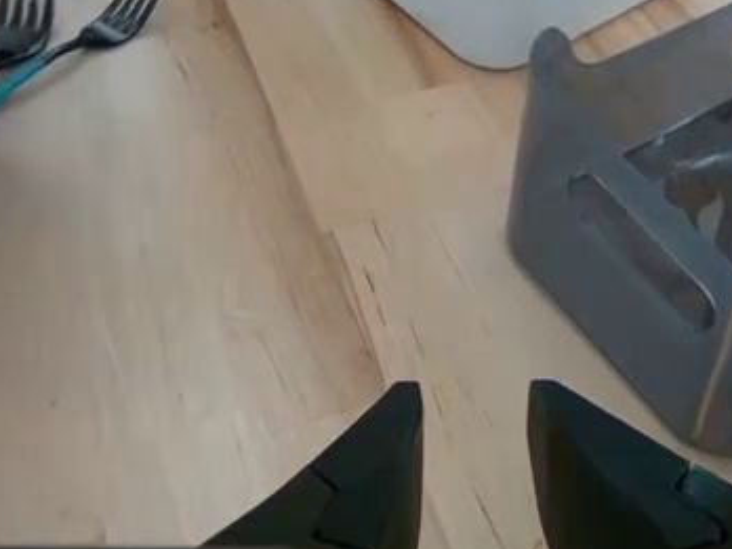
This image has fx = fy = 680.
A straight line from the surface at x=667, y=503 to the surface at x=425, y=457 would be 15.8 centimeters long.
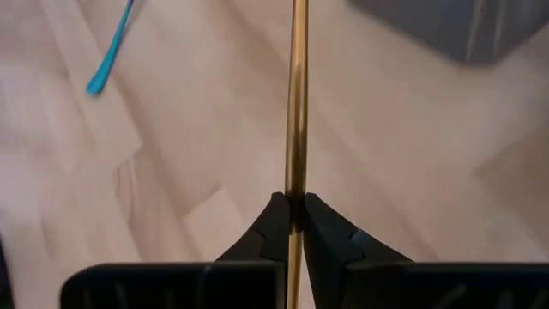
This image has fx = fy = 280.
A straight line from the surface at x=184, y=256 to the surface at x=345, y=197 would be 13.0 centimeters long.
